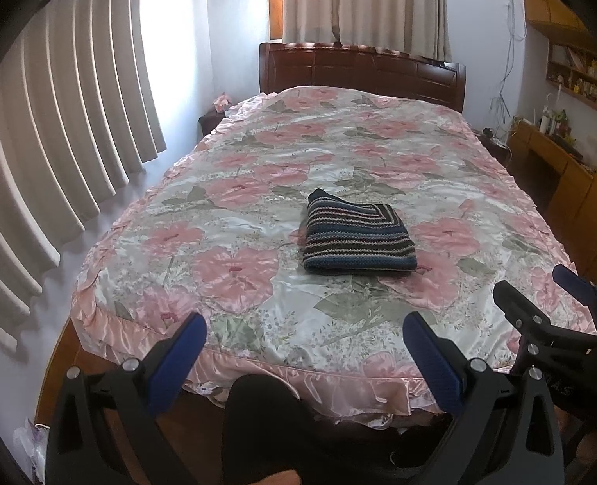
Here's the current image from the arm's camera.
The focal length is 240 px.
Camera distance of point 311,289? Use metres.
0.483 metres.

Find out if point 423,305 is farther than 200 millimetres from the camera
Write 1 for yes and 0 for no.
1

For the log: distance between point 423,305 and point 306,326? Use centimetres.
25.1 centimetres.

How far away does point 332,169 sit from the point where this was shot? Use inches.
35.3 inches.

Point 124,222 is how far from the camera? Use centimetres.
62.4 centimetres.

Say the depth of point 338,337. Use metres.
0.412 metres.

